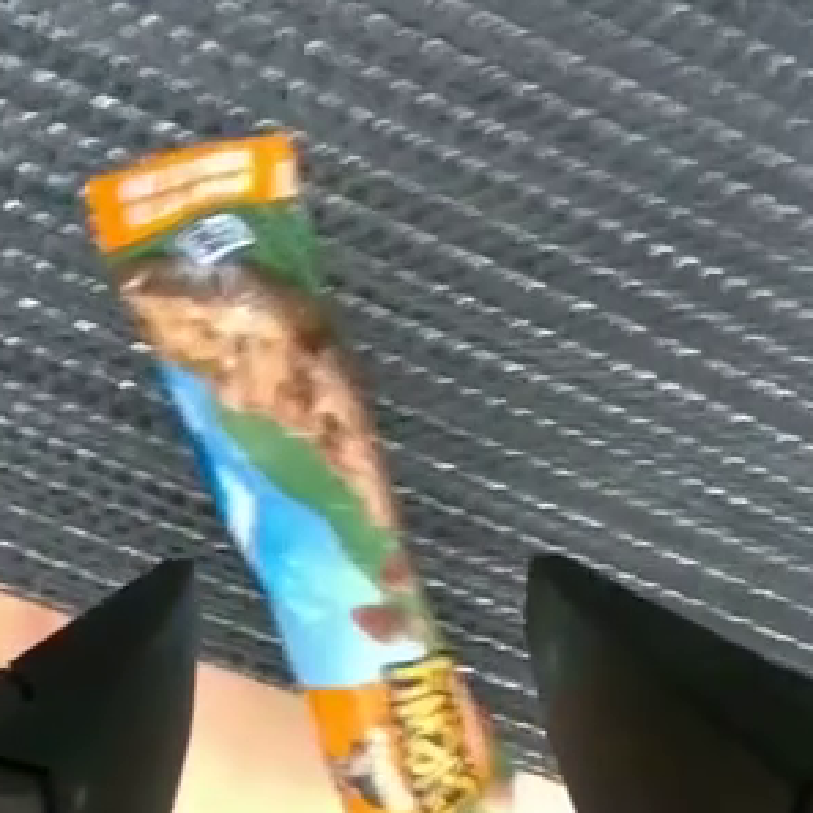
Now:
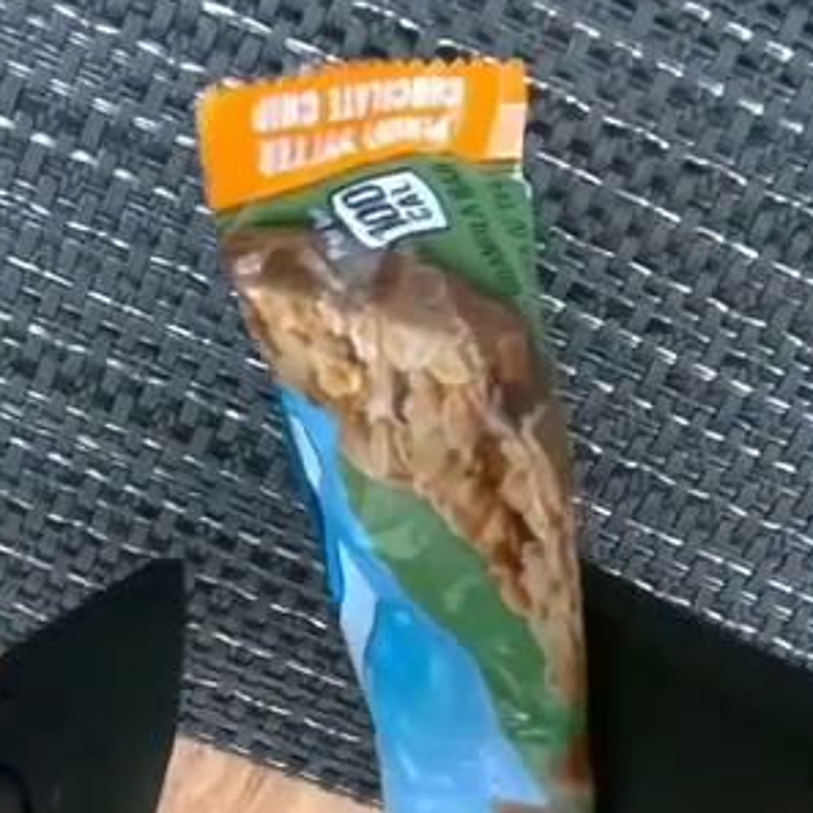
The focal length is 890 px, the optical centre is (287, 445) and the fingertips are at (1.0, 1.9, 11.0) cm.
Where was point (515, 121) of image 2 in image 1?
[287, 174]
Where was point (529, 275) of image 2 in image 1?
[313, 267]
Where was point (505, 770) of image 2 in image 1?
[355, 588]
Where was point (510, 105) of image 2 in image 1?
[282, 164]
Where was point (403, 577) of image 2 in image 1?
[268, 474]
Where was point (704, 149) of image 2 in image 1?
[444, 192]
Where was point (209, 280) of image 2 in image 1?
[105, 288]
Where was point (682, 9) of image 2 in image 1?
[426, 98]
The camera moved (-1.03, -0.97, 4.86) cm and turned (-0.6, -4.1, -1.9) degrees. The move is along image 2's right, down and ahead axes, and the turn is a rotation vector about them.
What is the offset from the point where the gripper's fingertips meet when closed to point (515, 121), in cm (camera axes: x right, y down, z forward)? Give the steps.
In image 1: (287, 174)
Lens distortion: small
Without the rotation = (287, 174) rotated by (0.6, 4.1, 1.9) degrees = (360, 164)
Parallax in x = 360 - 515 = -155 px
Pixels from centre = 360 - 287 = 73 px
Depth = (focal length * move right - pixels from centre * move ahead) / parallax = (890 * (-1.03) - 73 * 4.86) / (-155) = (-916.7 - 354.78) / (-155) = -1271.48 / (-155) = 8.2 cm
Right of the camera = (x - centre x) * depth / focal length = (515 - 287) * 8.2 / 890 = 2.1 cm
Down from the camera = (y - centre y) * depth / focal length = (121 - 445) * 8.2 / 890 = -3.0 cm
Offset = (right, down, depth) - fingertips = (2.1, -3.0, 8.2) - (1.0, 1.9, 11.0) = (1.1, -4.9, -2.8) cm
Would closing now pinch that exact spot? no
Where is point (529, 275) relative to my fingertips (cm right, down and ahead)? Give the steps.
In image 1: (313, 267)
Lens distortion: small
Without the rotation = (313, 267) rotated by (0.6, 4.1, 1.9) degrees = (383, 258)
Parallax in x = 383 - 529 = -146 px
Pixels from centre = 383 - 287 = 96 px
Depth = (focal length * move right - pixels from centre * move ahead) / parallax = (890 * (-1.03) - 96 * 4.86) / (-146) = (-916.7 - 466.56) / (-146) = -1383.26 / (-146) = 9.5 cm
Right of the camera = (x - centre x) * depth / focal length = (529 - 287) * 9.5 / 890 = 2.6 cm
Down from the camera = (y - centre y) * depth / focal length = (275 - 445) * 9.5 / 890 = -1.8 cm
Offset = (right, down, depth) - fingertips = (2.6, -1.8, 9.5) - (1.0, 1.9, 11.0) = (1.6, -3.7, -1.5) cm
Would closing now pinch that exact spot? no
